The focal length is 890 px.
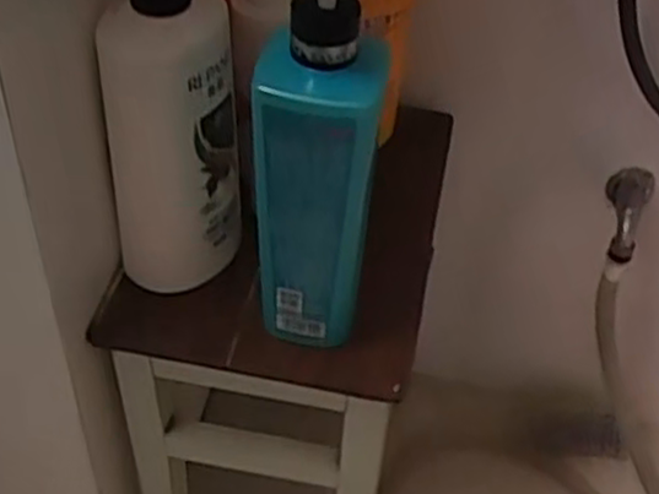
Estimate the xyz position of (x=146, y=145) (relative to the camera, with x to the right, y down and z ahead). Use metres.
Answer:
(-0.114, -0.063, 0.560)

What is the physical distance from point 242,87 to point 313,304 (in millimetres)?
200

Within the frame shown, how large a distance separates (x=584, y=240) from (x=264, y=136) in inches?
19.77

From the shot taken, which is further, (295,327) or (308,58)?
(295,327)

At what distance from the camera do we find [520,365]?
998 millimetres

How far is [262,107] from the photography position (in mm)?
480

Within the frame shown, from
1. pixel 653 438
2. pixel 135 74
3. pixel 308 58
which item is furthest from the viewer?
pixel 653 438

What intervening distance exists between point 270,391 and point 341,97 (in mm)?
257

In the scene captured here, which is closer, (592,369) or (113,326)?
(113,326)

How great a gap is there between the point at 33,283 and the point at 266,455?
22.7 centimetres

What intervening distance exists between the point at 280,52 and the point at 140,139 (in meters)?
0.114

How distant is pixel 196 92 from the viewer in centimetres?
55.1

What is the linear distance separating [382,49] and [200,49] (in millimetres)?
122

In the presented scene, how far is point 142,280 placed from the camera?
2.159 ft

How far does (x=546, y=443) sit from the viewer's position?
3.396 feet

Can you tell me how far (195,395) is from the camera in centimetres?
70.5

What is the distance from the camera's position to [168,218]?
61.0 centimetres

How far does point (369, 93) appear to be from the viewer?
0.470m

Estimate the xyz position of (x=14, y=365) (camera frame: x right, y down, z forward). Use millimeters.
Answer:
(-265, 100, 765)

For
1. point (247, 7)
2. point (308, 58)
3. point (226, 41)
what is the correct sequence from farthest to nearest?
1. point (247, 7)
2. point (226, 41)
3. point (308, 58)

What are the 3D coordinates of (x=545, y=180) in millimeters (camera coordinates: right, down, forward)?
(203, -62, 832)

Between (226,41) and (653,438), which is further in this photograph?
(653,438)

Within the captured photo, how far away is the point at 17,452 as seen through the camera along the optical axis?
2.739 feet
